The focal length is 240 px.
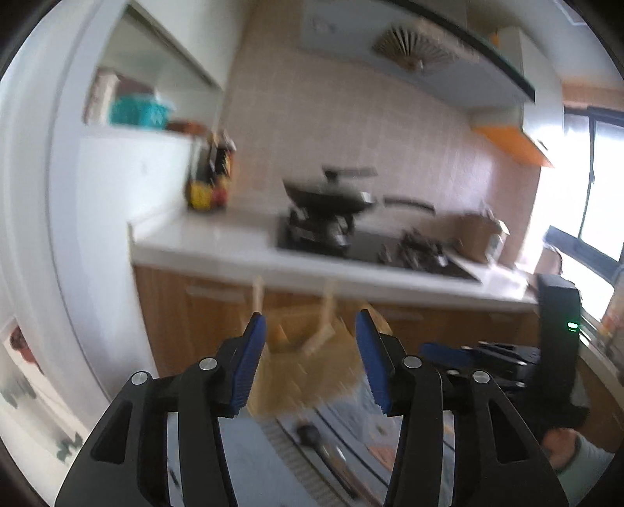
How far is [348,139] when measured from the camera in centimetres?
94.1

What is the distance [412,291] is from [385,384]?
1.772 ft

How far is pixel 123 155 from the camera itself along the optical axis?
332mm

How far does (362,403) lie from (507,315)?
0.758 meters

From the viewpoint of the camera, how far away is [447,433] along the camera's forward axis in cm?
27.6

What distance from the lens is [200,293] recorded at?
0.505m

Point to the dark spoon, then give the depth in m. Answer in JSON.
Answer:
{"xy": [312, 437], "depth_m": 0.254}

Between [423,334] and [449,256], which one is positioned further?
[449,256]

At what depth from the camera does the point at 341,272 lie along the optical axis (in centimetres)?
53.8

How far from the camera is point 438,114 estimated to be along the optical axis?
91.2 centimetres

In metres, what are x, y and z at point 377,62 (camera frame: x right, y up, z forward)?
(0.288, 0.859, 0.758)

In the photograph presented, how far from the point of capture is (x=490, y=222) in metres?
0.916

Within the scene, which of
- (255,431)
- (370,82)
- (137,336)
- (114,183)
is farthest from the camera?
(370,82)

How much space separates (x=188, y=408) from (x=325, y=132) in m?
1.047

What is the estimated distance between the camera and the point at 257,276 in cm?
49.8

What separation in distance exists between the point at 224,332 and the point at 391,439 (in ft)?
1.491

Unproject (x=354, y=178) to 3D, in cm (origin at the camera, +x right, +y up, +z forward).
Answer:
(18.9, 35.6, 101.2)

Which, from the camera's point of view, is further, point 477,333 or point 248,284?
point 477,333

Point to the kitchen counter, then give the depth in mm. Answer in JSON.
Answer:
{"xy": [218, 250], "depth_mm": 503}
